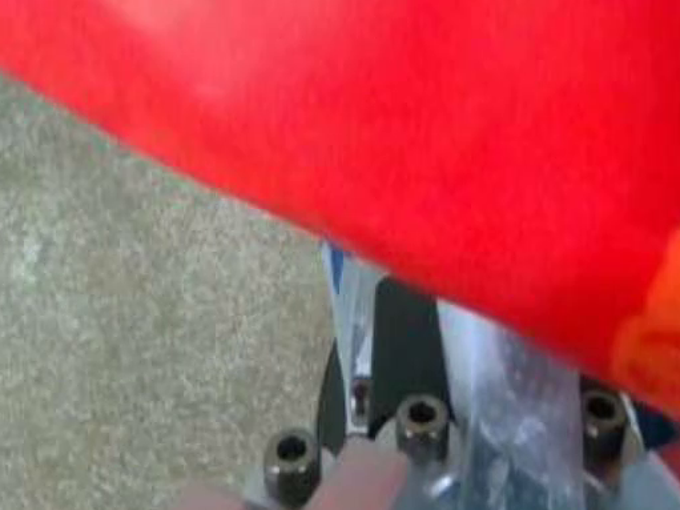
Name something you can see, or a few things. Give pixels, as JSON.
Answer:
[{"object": "red wrapper", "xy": [567, 51]}]

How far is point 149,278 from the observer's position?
46.4 centimetres

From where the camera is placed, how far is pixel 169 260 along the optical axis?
1.540ft

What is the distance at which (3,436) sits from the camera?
42.7 centimetres

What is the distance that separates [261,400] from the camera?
448 mm

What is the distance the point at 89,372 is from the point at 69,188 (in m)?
0.102

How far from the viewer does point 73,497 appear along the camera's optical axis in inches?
16.57

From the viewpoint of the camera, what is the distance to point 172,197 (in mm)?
481

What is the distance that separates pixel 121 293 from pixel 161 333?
3.5 centimetres

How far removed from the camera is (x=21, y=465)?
42.4 centimetres

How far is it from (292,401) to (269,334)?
0.128 ft

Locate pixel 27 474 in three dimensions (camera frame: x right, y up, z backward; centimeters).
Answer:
(-19.4, -10.3, -42.2)

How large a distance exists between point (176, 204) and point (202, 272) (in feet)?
0.143

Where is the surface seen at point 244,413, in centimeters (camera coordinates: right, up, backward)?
(-6.4, -8.0, -44.5)

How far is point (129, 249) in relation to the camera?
469mm
